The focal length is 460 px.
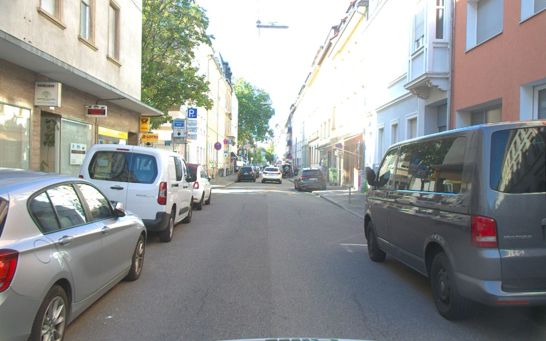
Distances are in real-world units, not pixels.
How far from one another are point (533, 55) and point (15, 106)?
38.7 feet

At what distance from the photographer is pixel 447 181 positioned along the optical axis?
4964 millimetres

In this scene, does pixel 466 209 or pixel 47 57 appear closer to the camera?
pixel 466 209

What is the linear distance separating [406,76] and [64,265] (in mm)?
17754

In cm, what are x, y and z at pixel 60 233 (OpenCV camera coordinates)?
(-175, 51, 372)

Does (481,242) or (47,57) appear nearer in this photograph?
(481,242)

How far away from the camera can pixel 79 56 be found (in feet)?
47.7

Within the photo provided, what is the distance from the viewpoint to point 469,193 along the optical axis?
443 cm

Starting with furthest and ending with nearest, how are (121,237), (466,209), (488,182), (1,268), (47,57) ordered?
1. (47,57)
2. (121,237)
3. (466,209)
4. (488,182)
5. (1,268)

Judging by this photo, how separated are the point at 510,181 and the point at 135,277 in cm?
461

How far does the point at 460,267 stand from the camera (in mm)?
4481

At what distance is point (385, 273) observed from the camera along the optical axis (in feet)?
22.4

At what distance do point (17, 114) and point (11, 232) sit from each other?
945 centimetres

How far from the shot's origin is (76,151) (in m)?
14.5

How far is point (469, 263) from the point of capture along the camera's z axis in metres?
4.37

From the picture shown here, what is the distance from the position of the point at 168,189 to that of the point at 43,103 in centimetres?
501

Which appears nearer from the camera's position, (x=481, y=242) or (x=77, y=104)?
(x=481, y=242)

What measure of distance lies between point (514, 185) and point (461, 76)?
10.4m

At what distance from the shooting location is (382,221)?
7.19 metres

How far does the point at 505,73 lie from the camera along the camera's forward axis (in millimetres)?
11134

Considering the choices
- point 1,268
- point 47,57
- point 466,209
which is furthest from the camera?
point 47,57

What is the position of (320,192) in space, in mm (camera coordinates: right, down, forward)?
(2468, 1379, 26648)

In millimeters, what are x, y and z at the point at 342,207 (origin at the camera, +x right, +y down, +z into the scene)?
(2569, 1504, 18177)
